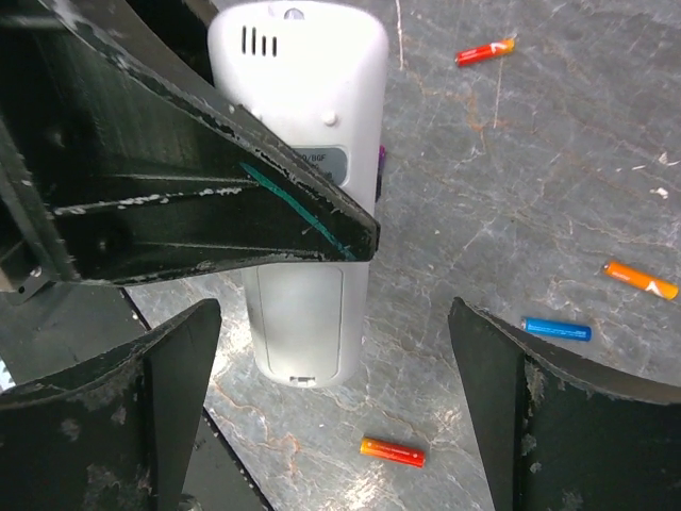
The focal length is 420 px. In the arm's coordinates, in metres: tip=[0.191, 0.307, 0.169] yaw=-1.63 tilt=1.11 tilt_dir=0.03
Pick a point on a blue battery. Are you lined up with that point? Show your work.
Blue battery: at (551, 329)
Where the gripper would land if it went straight down: (332, 307)
Gap right in the picture ≈ 0.120 m
Gap up in the picture ≈ -0.005 m
Picture right, in the arm's axes = (cos(yaw), sin(yaw)) = (cos(-1.63), sin(-1.63)) = (-0.059, -0.998)
Picture up, in the arm's axes = (-sin(yaw), cos(yaw)) = (0.998, -0.059)
Move = gap right × picture right + gap up × picture up = 0.120 × (-0.059, -0.998) + (-0.005) × (0.998, -0.059) = (-0.012, -0.119) m
New position = tip + move = (0.191, 0.307) + (-0.012, -0.119) = (0.179, 0.188) m
Distance to move = √((-0.012)² + (-0.119)²) = 0.120 m
Lined up (within 0.02 m)? 0.120 ≥ 0.02, so no
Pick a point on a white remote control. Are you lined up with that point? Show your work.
White remote control: at (303, 64)
Where the gripper would land if it went straight down: (332, 307)
Gap right in the picture ≈ 0.005 m (measured in the arm's xy plane; from this camera angle, the point appears left of the landing spot)
Gap up in the picture ≈ 0.050 m
Picture right, in the arm's axes = (cos(yaw), sin(yaw)) = (cos(-1.63), sin(-1.63)) = (-0.059, -0.998)
Picture up, in the arm's axes = (-sin(yaw), cos(yaw)) = (0.998, -0.059)
Move = gap right × picture right + gap up × picture up = 0.005 × (-0.059, -0.998) + 0.050 × (0.998, -0.059) = (0.050, -0.008) m
New position = tip + move = (0.191, 0.307) + (0.050, -0.008) = (0.241, 0.299) m
Distance to move = √(0.050² + (-0.008)²) = 0.051 m
Lined up (within 0.02 m)? 0.051 ≥ 0.02, so no
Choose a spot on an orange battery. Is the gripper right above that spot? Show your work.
Orange battery: at (372, 447)
Where the gripper would land if it went straight down: (332, 307)
Gap right in the picture ≈ -0.002 m
Gap up in the picture ≈ -0.080 m
Picture right, in the arm's axes = (cos(yaw), sin(yaw)) = (cos(-1.63), sin(-1.63)) = (-0.059, -0.998)
Picture up, in the arm's axes = (-sin(yaw), cos(yaw)) = (0.998, -0.059)
Move = gap right × picture right + gap up × picture up = -0.002 × (-0.059, -0.998) + (-0.080) × (0.998, -0.059) = (-0.080, 0.007) m
New position = tip + move = (0.191, 0.307) + (-0.080, 0.007) = (0.111, 0.314) m
Distance to move = √((-0.080)² + 0.007²) = 0.080 m
Lined up (within 0.02 m)? 0.080 ≥ 0.02, so no
